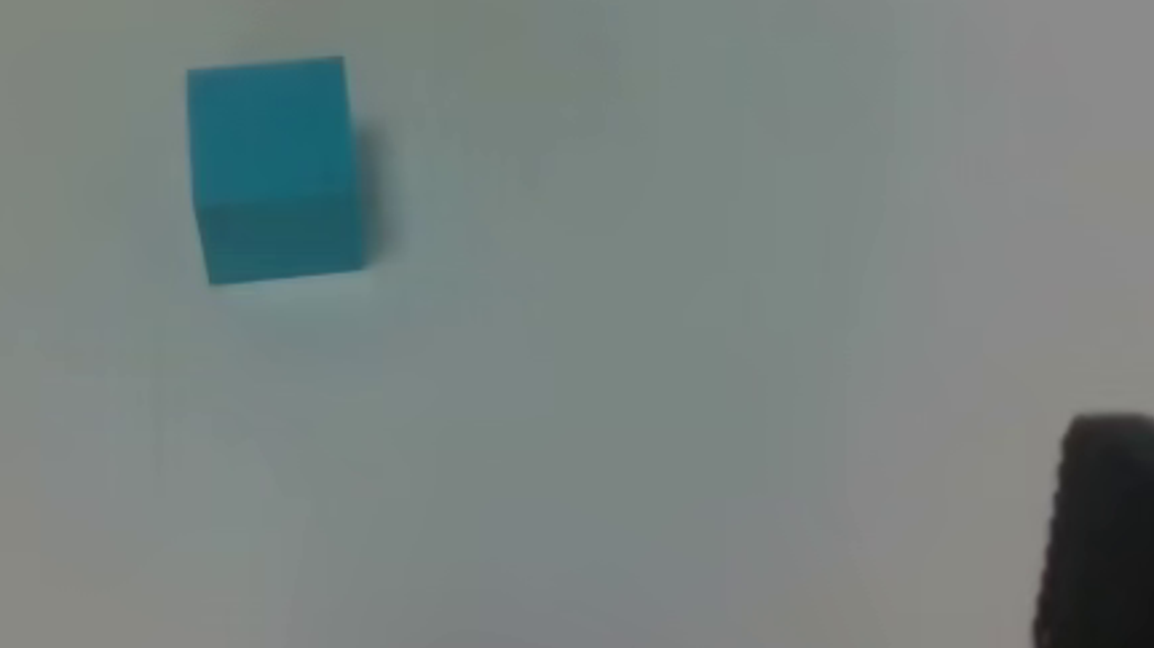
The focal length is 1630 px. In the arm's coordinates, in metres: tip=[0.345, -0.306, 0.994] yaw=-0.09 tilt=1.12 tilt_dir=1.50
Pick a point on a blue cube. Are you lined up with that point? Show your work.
Blue cube: at (277, 164)
Where the gripper would land if lowered vertically: below the image
Offset right in the image ≈ -0.031 m
Offset up in the image ≈ 0.197 m
Image right, in the arm's axes = (cos(yaw), sin(yaw)) = (cos(-0.09), sin(-0.09)) = (0.996, -0.090)
Image up, in the arm's axes = (-sin(yaw), cos(yaw)) = (0.090, 0.996)
Move = offset right × image right + offset up × image up = -0.031 × (0.996, -0.090) + 0.197 × (0.090, 0.996) = (-0.013, 0.199) m
Target = tip + move = (0.345, -0.306) + (-0.013, 0.199) = (0.332, -0.107) m
Length of the move = √((-0.013)² + 0.199²) = 0.199 m
Lined up (within 0.02 m)? 0.199 ≥ 0.02, so no
